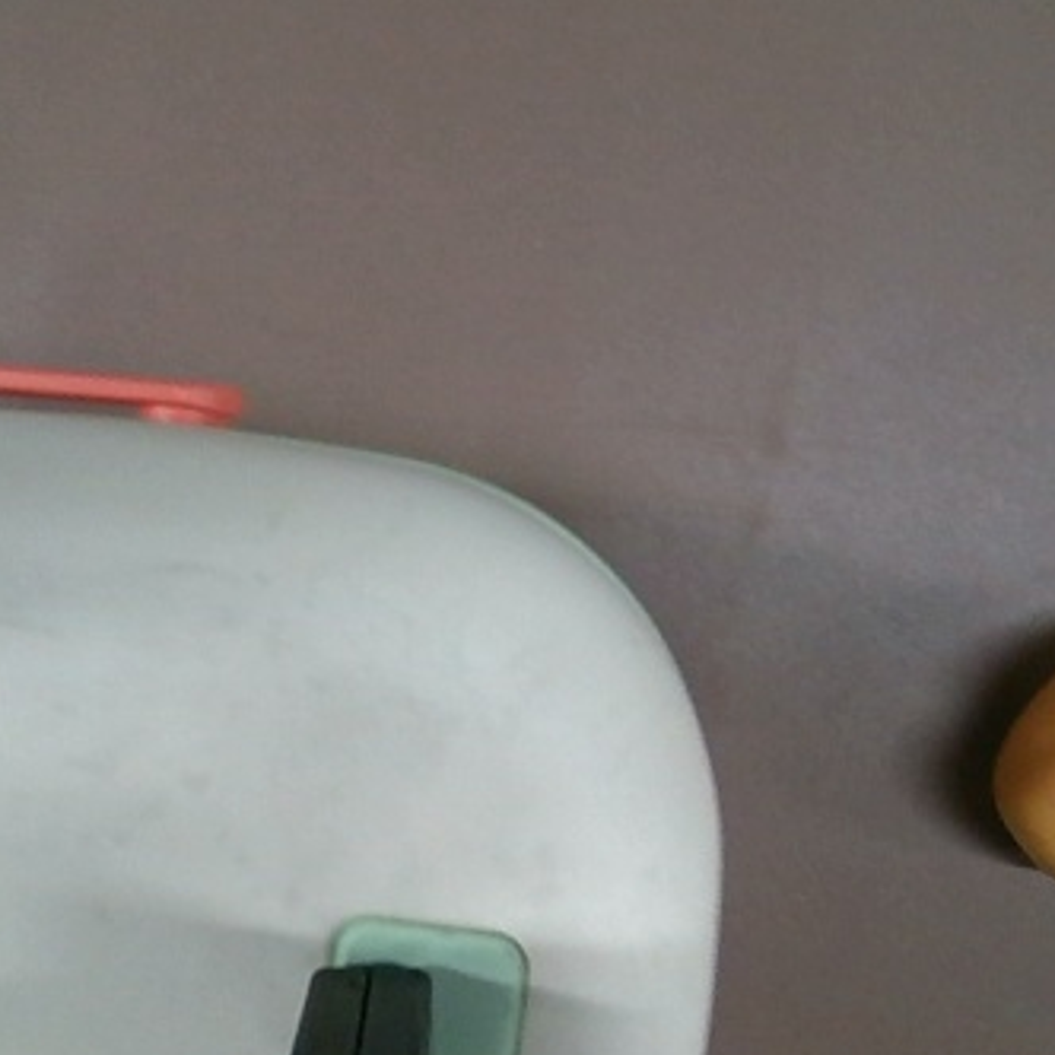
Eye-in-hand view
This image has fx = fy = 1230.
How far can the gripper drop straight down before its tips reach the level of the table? 19.3 cm
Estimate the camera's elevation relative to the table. 34.3 cm
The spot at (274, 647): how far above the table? 18.4 cm
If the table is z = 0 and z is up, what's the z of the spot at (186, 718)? 18.6 cm
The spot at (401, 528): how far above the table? 17.4 cm
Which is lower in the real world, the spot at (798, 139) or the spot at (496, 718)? the spot at (798, 139)
